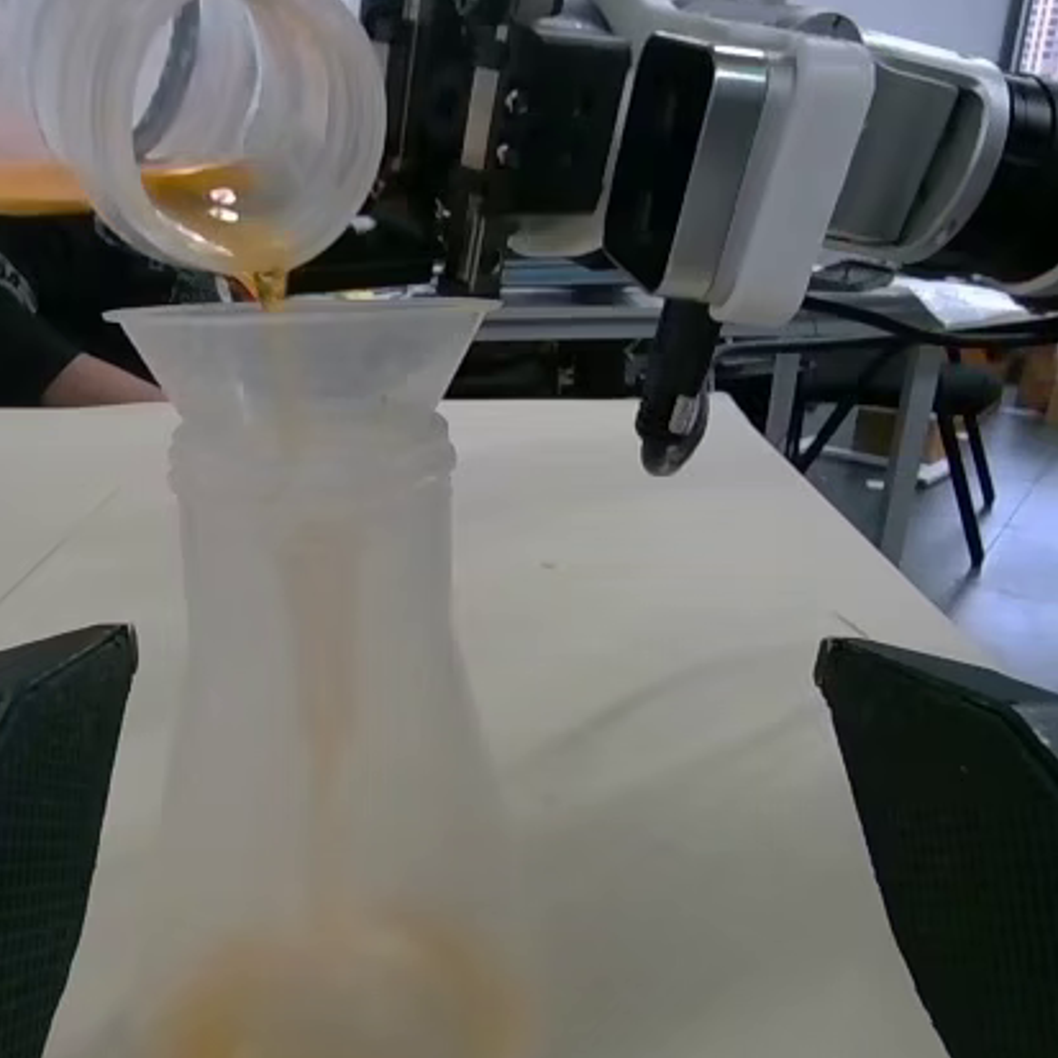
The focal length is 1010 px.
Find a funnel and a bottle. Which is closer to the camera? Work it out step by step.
Funnel: at (229, 362), depth ≈ 13.6 cm
Bottle: at (211, 113), depth ≈ 16.0 cm
Compare the depths: 13.6 < 16.0
Closer to the camera: funnel
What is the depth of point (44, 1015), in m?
0.076
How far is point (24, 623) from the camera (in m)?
0.418
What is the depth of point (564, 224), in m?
0.203
